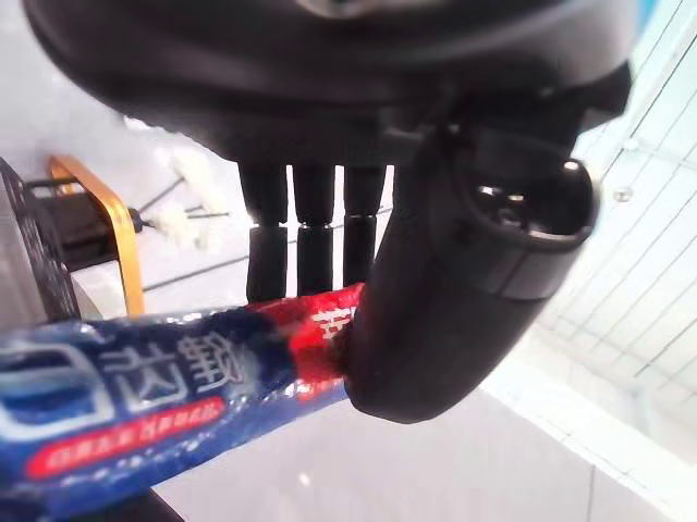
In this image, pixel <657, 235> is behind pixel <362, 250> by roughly 1.444 metres.
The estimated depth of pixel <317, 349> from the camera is 0.092 metres.
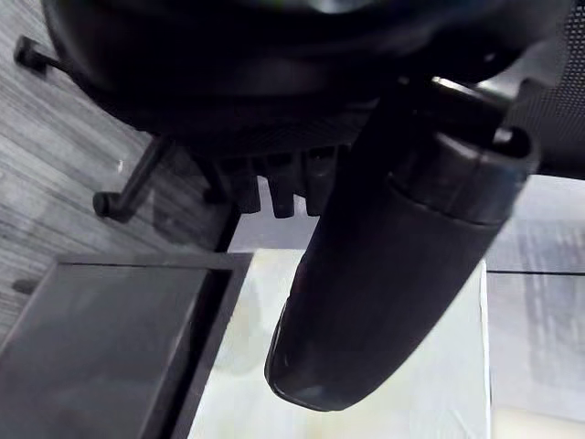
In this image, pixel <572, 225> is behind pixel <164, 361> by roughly 0.339 metres.
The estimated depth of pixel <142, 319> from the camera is 0.246 metres.
